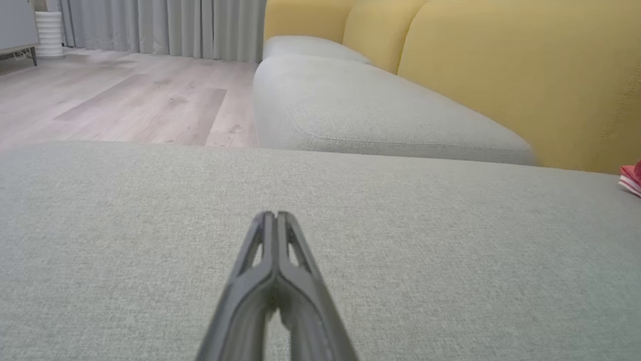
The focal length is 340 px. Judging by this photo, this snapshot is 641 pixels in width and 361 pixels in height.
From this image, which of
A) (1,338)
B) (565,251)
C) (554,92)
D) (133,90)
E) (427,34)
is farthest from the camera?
(133,90)

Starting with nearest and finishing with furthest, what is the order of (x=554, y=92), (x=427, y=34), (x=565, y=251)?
1. (x=565, y=251)
2. (x=554, y=92)
3. (x=427, y=34)

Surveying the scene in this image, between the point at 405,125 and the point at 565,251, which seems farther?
the point at 405,125

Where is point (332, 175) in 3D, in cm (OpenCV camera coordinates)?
(1.2, -0.6, 39.0)

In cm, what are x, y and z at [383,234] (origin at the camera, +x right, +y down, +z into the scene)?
(5.1, 4.5, 29.2)

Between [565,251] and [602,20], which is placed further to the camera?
[602,20]

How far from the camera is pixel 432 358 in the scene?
0.646 ft

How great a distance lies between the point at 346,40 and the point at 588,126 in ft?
6.851

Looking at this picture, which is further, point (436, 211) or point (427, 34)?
point (427, 34)

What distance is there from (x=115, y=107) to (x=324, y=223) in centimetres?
179.0

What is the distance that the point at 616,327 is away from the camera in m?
0.242

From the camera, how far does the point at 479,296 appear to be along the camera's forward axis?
24.6 centimetres

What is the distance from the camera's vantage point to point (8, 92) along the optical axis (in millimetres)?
1646

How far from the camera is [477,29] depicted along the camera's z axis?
1.128 meters

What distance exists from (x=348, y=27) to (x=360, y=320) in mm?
2679

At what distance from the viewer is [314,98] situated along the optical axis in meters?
0.839

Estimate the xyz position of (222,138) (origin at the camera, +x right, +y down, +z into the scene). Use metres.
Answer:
(-0.433, -0.186, 1.481)

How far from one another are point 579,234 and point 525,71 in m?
0.705

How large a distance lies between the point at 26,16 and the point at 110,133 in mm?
1656

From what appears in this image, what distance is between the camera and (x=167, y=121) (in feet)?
5.186

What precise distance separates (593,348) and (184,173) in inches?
13.99

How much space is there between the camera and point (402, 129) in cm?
72.0

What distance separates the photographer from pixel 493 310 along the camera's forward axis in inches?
9.33
